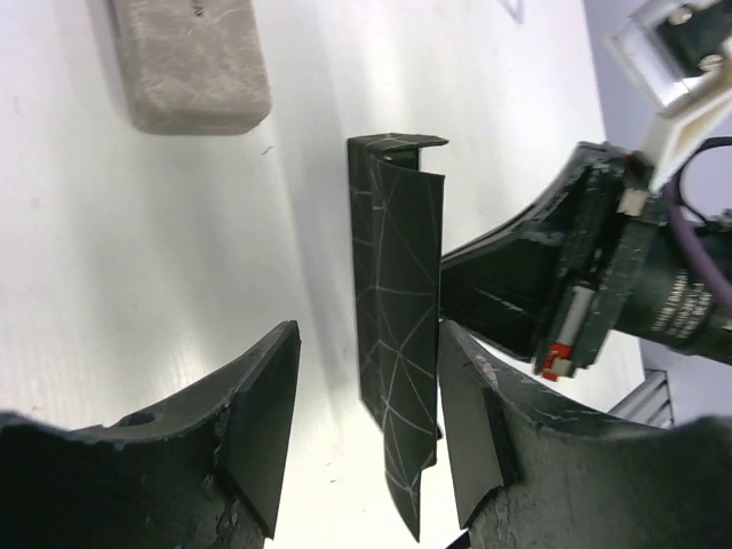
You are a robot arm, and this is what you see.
range to the grey case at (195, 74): 215 mm
left or right from the fingertips to the grey case: Left
